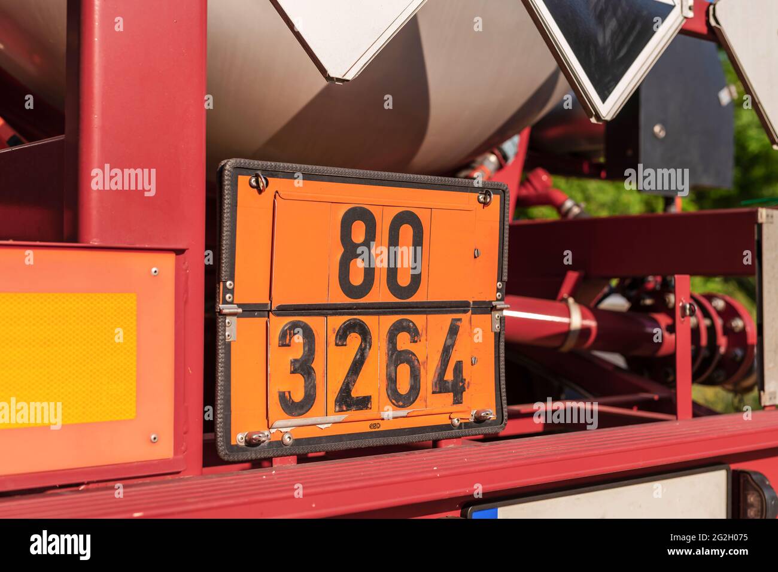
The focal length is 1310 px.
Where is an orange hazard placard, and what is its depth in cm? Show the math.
Position in the image: (356, 309)
Opposite edges: (218, 362), (501, 253)
Span in the image = √((501 − 218)² + (362 − 253)²) = 303 px
True span ≈ 33.7 cm
Depth = focal length × true span ÷ span in the image = 1310 × 33.7 ÷ 303 = 145.7 cm
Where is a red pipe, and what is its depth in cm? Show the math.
Position in the image: (589, 330)
Opposite edges: (505, 318), (674, 339)
Span in the image = √((674 − 505)² + (339 − 318)²) = 170 px
True span ≈ 26.8 cm
Depth = focal length × true span ÷ span in the image = 1310 × 26.8 ÷ 170 = 206.5 cm
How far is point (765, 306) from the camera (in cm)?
174.6
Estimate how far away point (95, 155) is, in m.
1.35
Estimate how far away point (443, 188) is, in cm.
151.5
